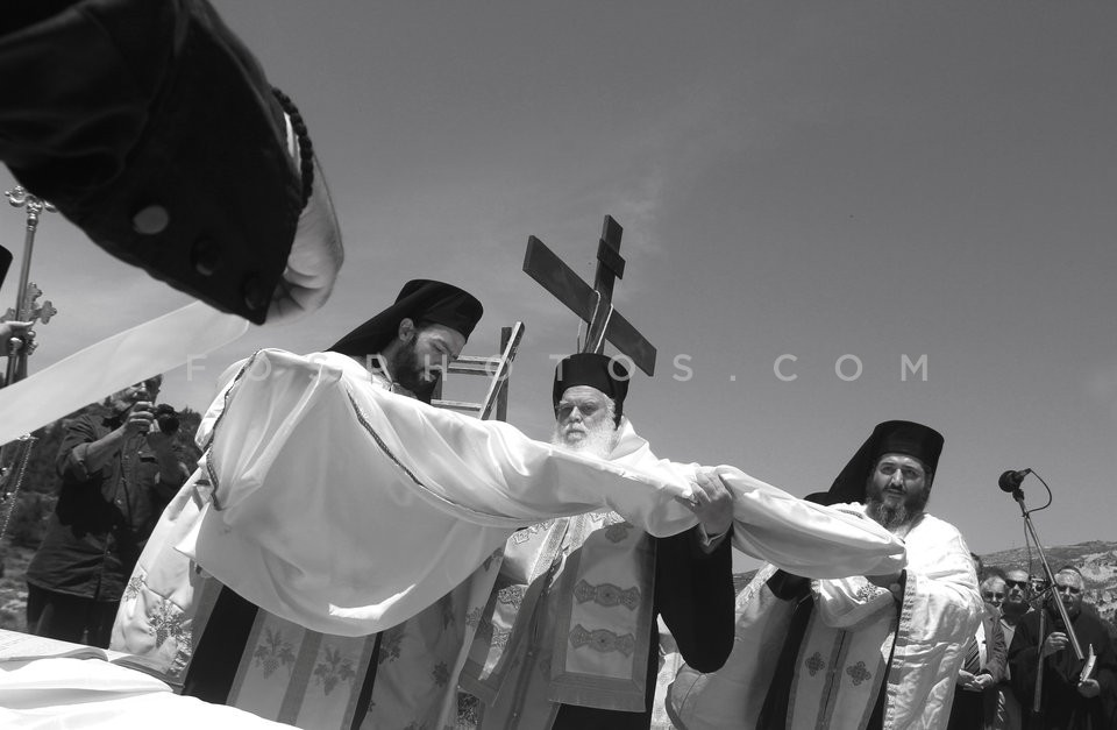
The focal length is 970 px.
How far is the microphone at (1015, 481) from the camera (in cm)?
745.7
